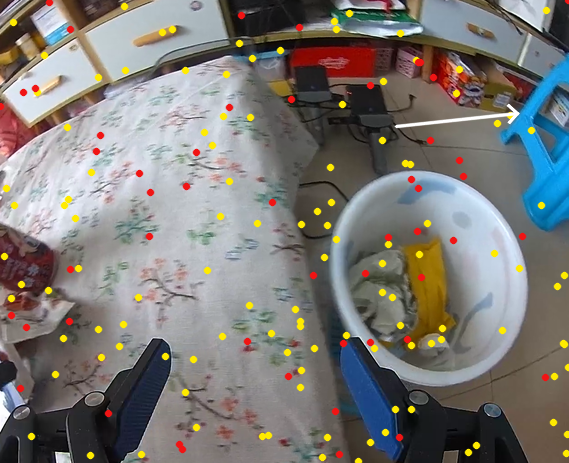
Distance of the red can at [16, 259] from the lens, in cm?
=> Around 16.4 cm
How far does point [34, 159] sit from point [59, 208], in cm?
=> Around 17.6 cm
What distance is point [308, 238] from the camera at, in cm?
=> Around 56.1 cm
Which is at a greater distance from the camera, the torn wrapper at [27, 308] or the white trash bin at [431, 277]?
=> The white trash bin
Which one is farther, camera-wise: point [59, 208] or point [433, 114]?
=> Point [433, 114]
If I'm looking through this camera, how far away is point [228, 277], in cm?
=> Around 19.4 cm
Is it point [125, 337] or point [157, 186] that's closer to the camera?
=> Point [125, 337]
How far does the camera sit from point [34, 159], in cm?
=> Around 30.7 cm
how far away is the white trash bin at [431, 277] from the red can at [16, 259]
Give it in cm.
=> Around 42.3 cm
